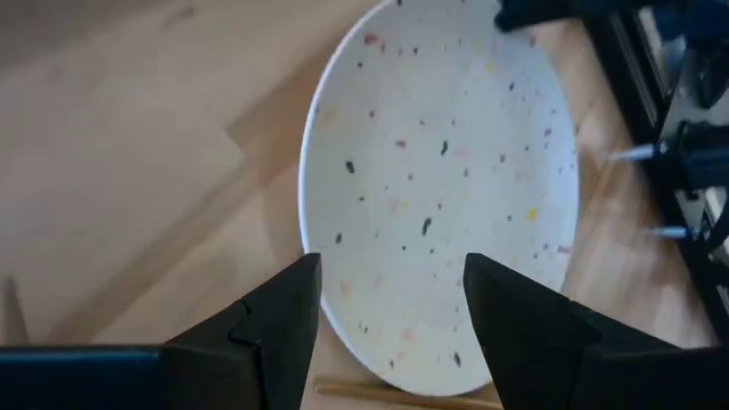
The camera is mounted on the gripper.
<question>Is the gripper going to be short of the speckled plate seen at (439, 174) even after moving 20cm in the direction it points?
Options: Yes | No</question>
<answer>No</answer>
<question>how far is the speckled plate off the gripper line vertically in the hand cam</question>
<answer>0.4cm up</answer>
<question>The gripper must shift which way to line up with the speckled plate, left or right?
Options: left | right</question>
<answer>right</answer>
